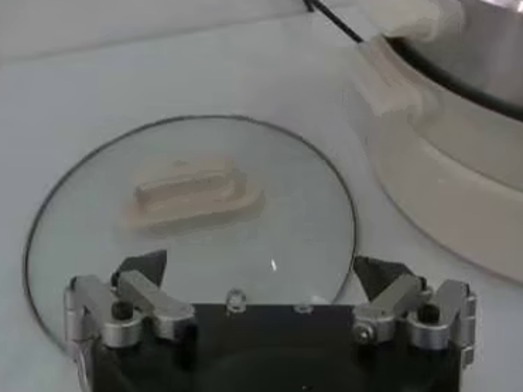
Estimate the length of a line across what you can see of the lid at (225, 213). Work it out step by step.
True size ≈ 28.4 cm
Edge pixels: (26, 243), (350, 195)
Apparent size = √((350 − 26)² + (243 − 195)²) = 328 px
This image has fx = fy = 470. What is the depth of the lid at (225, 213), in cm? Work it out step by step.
Depth = focal length × true size ÷ apparent size = 470 × 28.4 ÷ 328 = 40.7 cm
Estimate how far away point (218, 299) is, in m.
0.350
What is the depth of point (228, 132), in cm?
48.6
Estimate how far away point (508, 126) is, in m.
0.278
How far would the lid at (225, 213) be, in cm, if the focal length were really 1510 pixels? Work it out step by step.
Depth = focal length × true size ÷ apparent size = 1510 × 28.4 ÷ 328 = 130.7 cm
